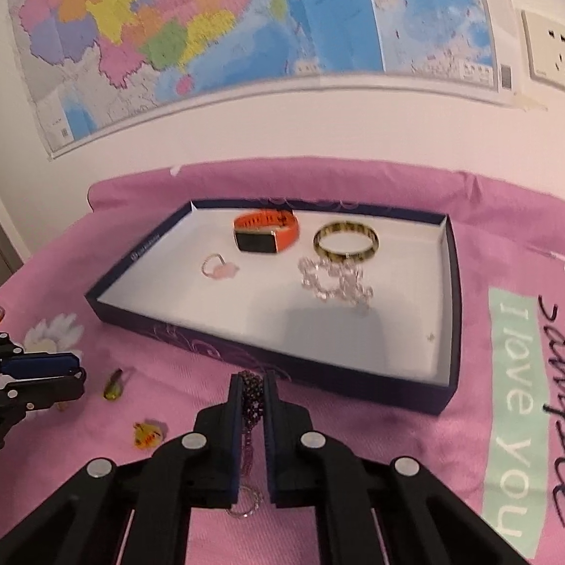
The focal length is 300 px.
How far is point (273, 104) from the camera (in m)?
0.328
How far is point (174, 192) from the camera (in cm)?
47.5
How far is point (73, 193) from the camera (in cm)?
67.7
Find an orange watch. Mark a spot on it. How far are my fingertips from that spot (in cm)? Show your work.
Where the fingertips would meet: pixel (252, 392), depth ≈ 12.9 cm
Orange watch: pixel (260, 239), depth ≈ 27.9 cm
Ahead = object depth − fingertip depth = 27.9 − 12.9 = 15.0 cm
Right of the fingertips ≈ 0.9 cm
Down from the fingertips ≈ -10.2 cm
Distance = √(ahead² + right² + down²) = √(15.0² + 0.9² + (-10.2)²) = 18.2 cm
